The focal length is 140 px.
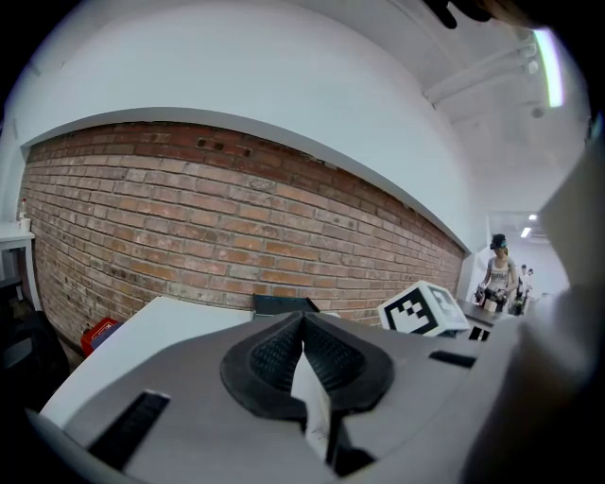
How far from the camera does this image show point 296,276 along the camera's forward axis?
607 millimetres

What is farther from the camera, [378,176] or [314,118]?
[378,176]

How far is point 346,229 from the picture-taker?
0.68 metres

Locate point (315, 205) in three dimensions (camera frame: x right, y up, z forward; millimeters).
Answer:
(55, 161, 615)

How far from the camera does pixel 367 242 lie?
731mm

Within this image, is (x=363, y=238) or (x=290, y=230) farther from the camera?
(x=363, y=238)

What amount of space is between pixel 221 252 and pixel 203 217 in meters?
0.15

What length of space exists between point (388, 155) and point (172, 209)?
0.97 metres

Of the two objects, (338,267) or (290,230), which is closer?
(290,230)

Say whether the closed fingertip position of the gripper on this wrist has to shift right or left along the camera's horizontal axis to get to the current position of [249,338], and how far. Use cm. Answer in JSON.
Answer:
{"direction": "left", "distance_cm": 3.6}

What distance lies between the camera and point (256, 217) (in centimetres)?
53.7

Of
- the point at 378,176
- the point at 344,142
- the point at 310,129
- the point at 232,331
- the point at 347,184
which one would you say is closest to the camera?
the point at 232,331

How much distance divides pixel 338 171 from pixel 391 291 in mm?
828

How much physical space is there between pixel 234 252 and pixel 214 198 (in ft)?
0.74

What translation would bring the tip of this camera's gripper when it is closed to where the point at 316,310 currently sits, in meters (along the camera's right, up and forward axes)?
(0.045, -0.215, 0.415)

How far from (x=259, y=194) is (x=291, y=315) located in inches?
20.64

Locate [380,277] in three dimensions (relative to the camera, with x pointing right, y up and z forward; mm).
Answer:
(472, -215, 791)

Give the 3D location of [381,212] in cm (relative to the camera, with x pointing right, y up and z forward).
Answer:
(45.6, 17.3, 75.7)

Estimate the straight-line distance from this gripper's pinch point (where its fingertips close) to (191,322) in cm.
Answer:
49.8

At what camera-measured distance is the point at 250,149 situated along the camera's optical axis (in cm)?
50.4

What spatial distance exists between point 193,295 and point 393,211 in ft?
3.71

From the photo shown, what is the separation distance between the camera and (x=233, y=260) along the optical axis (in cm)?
51.6

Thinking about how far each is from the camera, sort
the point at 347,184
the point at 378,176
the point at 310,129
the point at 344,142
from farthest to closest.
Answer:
the point at 347,184
the point at 378,176
the point at 344,142
the point at 310,129

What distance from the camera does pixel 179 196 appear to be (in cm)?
43.0

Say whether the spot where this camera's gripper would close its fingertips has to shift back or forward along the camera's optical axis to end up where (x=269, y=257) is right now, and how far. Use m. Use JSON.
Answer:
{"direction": "forward", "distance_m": 0.453}

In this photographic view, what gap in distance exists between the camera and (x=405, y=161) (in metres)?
0.62

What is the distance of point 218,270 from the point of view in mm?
499
